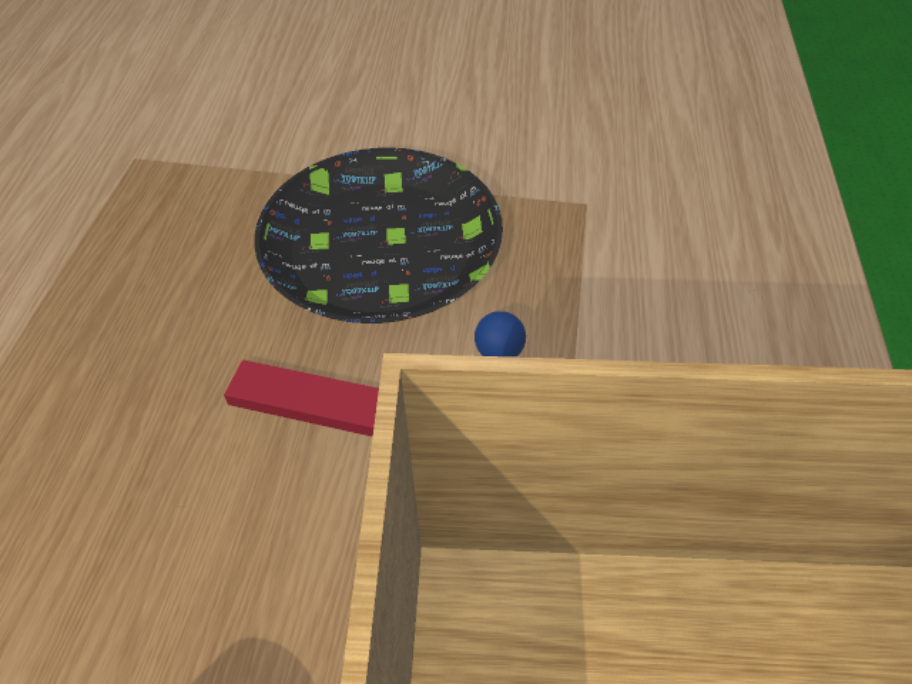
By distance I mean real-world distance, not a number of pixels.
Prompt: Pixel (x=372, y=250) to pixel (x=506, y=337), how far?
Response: Roughly 5.2 inches.

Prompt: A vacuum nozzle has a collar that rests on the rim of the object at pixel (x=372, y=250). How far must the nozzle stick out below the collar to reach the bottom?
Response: Roughly 0.7 inches.

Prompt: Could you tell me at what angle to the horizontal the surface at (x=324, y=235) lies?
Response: Roughly 0°.

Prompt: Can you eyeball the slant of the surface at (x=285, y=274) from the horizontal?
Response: Roughly 38°.

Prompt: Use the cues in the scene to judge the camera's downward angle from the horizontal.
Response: Roughly 53°.

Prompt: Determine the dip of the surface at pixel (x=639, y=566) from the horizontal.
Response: Roughly 0°.

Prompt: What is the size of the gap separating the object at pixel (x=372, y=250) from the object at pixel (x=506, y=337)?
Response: Roughly 0.9 inches.

